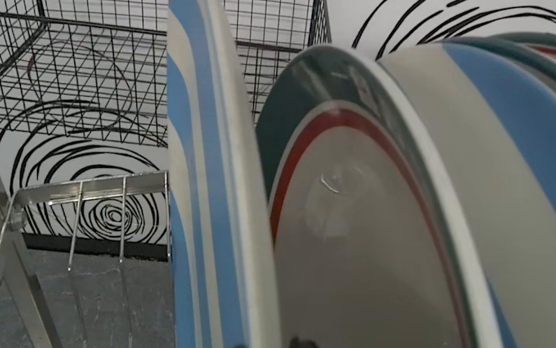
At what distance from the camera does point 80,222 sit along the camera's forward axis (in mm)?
669

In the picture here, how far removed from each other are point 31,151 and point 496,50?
603 mm

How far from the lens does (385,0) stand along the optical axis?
44.5cm

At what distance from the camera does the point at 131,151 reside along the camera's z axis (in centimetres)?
59.8

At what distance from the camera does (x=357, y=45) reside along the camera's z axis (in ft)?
1.572

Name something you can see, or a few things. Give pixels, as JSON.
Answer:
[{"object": "blue-and-cream striped plate", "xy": [201, 118]}, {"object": "black wire basket", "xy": [87, 30]}]

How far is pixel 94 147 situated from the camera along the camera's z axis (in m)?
0.598

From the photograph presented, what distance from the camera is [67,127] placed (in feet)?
1.905

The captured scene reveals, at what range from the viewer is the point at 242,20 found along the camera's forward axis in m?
0.447

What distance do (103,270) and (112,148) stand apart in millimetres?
148

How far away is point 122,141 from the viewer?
0.590m

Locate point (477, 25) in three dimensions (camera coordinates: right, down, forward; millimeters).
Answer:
(201, -141, 457)

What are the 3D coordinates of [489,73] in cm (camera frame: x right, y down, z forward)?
(6.4, -2.9, 14.0)
